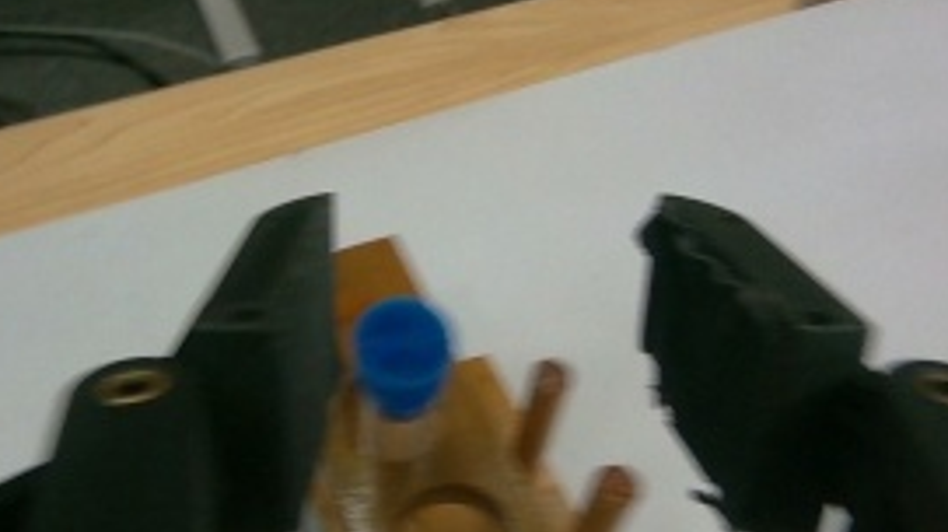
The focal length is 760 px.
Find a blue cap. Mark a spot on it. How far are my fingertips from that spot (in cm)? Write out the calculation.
Where the fingertips would meet: pixel (488, 282), depth ≈ 11.4 cm
Blue cap: pixel (404, 362), depth ≈ 12.4 cm
Forward = object depth − fingertip depth = 12.4 − 11.4 = 1.0 cm
Right of the fingertips ≈ -1.3 cm
Down from the fingertips ≈ 1.4 cm
Straight-line distance = √(forward² + right² + down²) = √(1.0² + (-1.3)² + 1.4²) = 2.2 cm
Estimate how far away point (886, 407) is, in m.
0.066
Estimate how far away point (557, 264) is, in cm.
29.7
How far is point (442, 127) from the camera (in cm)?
35.2
